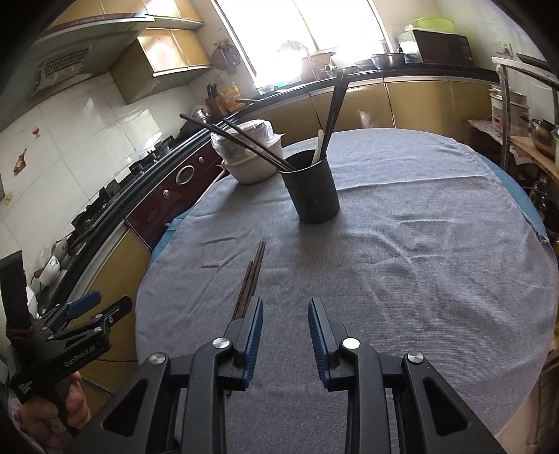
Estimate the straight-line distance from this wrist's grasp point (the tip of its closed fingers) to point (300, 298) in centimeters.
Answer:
14.0

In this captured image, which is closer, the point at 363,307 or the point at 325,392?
the point at 325,392

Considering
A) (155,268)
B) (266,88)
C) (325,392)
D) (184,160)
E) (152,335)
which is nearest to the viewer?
(325,392)

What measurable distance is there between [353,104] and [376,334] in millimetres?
1172

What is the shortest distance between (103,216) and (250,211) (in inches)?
17.17

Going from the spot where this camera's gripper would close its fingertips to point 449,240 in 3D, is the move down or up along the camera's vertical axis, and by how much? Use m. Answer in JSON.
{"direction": "up", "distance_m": 0.045}

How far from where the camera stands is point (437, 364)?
0.470 feet

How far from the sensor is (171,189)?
2.077 feet

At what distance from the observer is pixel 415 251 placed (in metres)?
0.241

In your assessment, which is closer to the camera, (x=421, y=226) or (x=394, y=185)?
(x=421, y=226)

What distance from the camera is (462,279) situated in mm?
185

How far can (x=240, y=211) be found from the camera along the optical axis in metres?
0.490

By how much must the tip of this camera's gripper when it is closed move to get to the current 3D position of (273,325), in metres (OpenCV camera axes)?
(-0.013, 0.061, 0.122)

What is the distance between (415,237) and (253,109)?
1177 millimetres

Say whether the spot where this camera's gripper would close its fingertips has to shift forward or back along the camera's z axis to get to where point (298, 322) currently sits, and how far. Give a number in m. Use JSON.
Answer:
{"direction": "forward", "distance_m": 0.112}

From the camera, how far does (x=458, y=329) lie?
0.506ft

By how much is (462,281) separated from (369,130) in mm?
592

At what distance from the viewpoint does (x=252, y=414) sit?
6.90 inches

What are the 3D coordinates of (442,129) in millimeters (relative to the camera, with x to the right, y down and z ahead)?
(939, -692, 867)

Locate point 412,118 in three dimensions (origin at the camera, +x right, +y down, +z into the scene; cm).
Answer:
(73.1, -72.4, 88.9)

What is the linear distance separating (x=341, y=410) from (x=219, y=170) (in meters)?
0.943

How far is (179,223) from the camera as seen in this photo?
1.913 ft

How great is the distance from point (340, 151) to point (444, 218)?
0.361 metres

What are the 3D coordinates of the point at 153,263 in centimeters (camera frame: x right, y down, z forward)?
(-32.9, 4.2, 47.3)

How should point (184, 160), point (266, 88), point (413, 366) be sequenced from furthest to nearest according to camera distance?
point (266, 88) > point (184, 160) > point (413, 366)

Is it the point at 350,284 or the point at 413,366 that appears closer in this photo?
the point at 413,366

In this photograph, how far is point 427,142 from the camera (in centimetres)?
42.2
